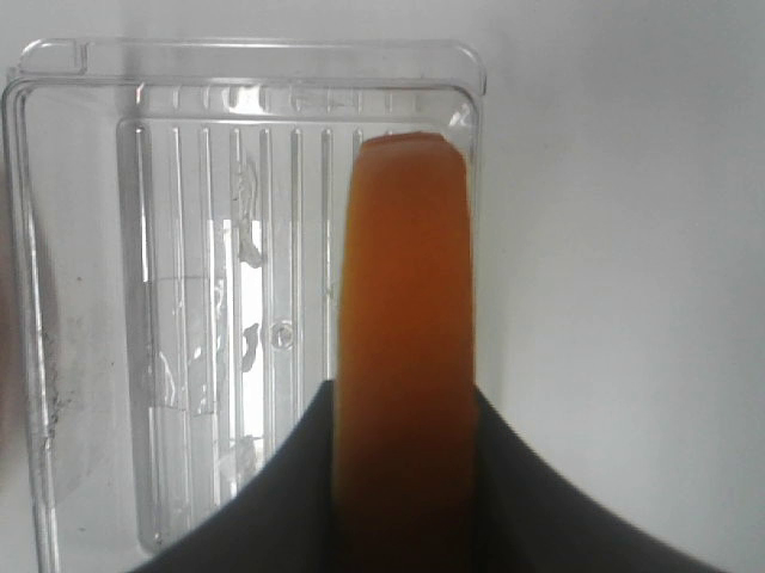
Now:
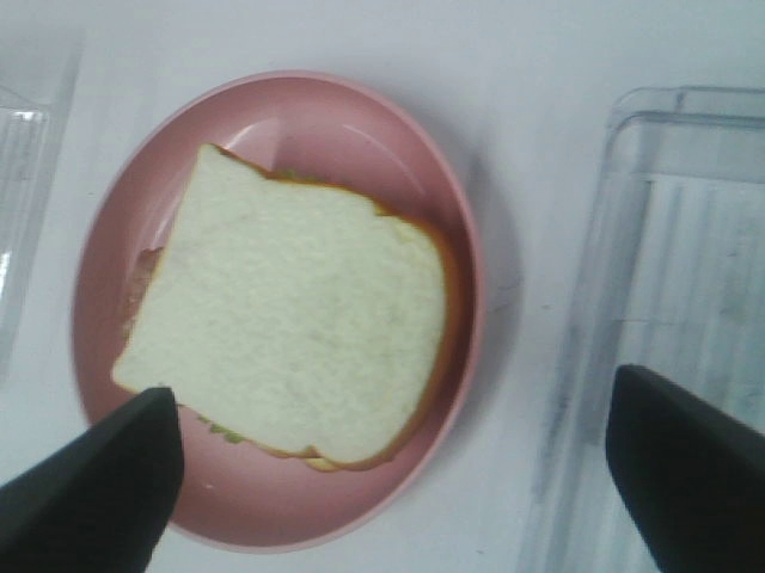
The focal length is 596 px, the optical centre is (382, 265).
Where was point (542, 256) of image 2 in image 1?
[57, 223]
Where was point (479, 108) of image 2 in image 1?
out of view
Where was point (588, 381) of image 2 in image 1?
[129, 348]
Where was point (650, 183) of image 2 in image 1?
[144, 129]
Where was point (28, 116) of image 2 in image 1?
out of view
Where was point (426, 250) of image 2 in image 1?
out of view
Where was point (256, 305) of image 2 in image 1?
out of view
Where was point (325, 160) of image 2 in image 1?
out of view
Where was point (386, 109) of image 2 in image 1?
out of view
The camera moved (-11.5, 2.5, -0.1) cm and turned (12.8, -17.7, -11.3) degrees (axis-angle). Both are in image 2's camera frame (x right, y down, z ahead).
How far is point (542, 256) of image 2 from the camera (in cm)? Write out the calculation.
In image 1: (57, 223)
Lens distortion: small
With the camera's turn undone = (57, 223) rotated by (-12.8, 17.7, 11.3) degrees = (267, 315)
Disparity in x = 267 - 542 = -275 px
Pixels from centre = 267 - 382 = -115 px
Depth = (focal length * move right - pixels from centre * move ahead) / disparity = (596 * (-11.5) - (-115) * (-0.1)) / (-275) = (-6854 - 11.5) / (-275) = -6865.5 / (-275) = 25.0 cm
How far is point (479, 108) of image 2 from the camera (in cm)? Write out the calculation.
In image 1: out of view, so can't triangulate
Estimated depth ~ 26.8 cm
